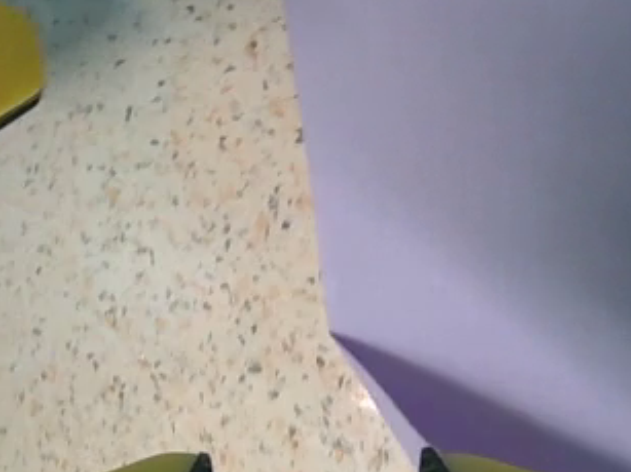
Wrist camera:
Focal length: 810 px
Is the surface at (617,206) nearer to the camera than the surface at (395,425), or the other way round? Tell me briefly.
The closer one is the surface at (617,206).
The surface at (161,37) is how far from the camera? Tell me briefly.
Roughly 20.8 centimetres.
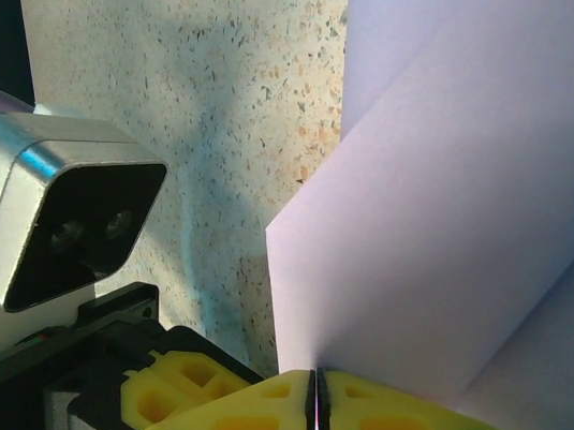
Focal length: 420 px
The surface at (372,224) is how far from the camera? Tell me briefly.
Roughly 8.3 centimetres.
